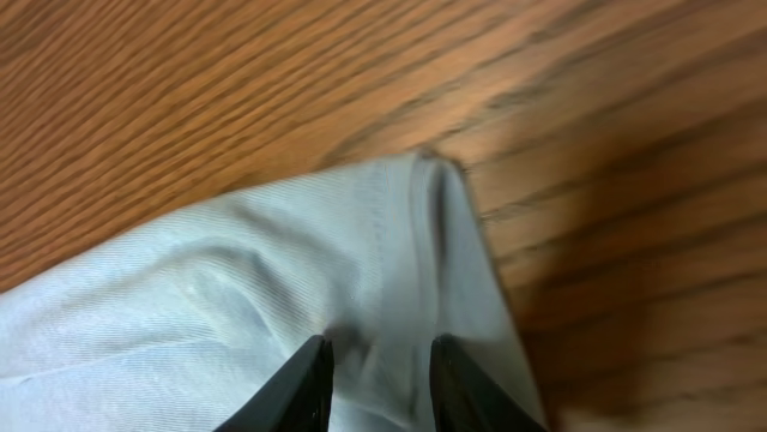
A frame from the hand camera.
To grab the cloth at (150, 331), do I steer left or right? left
Advance the TCP 1 cm along its approach direction: would it remain short of the cloth at (150, 331)? yes
